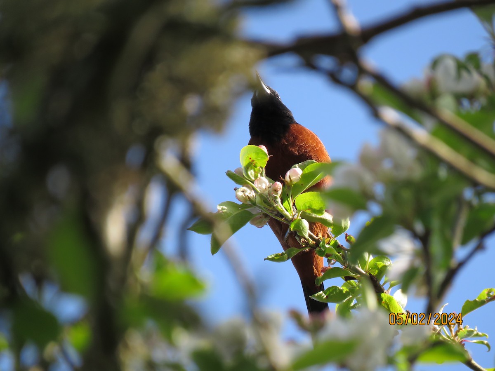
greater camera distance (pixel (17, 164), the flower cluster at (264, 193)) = the flower cluster at (264, 193)
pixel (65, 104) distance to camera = 26.9 cm
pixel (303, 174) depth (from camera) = 44.3 cm
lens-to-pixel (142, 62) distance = 26.9 cm
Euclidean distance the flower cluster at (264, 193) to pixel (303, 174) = 2.8 cm
